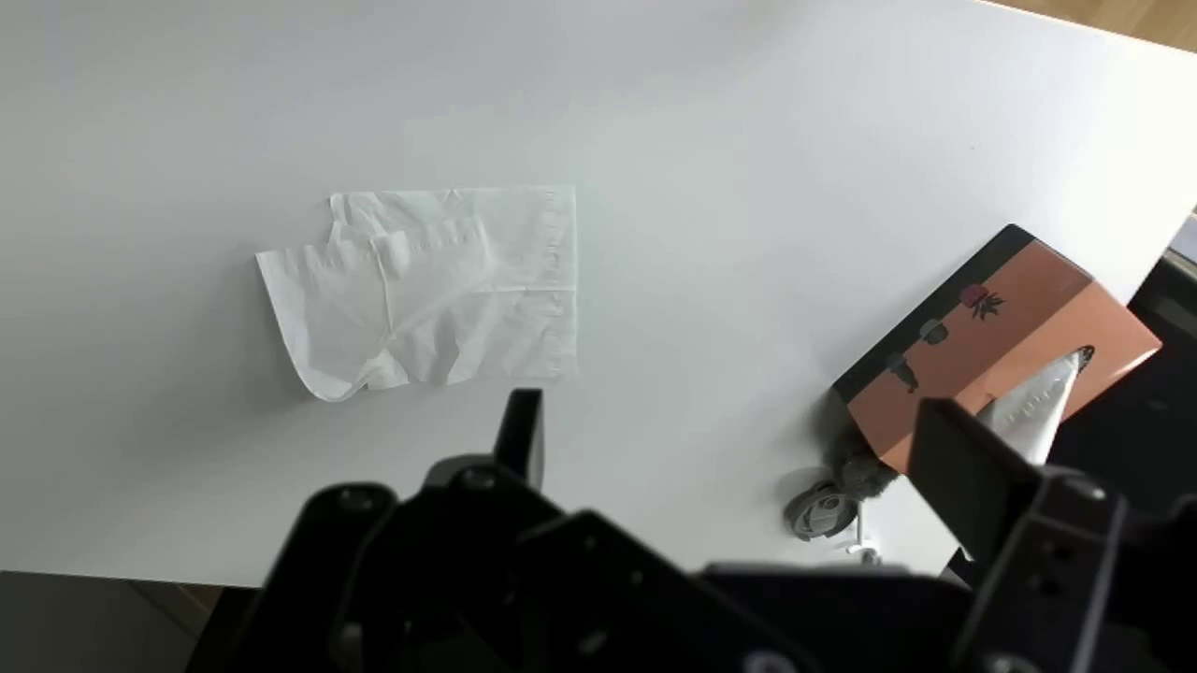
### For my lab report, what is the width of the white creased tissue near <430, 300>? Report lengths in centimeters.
Around 28.2 cm, I'd say.

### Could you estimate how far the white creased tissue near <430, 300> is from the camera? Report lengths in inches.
About 25.9 in from the camera.

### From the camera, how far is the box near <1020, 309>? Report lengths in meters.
About 0.610 m from the camera.

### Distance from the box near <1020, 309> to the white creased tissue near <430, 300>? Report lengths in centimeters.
About 53.9 cm apart.

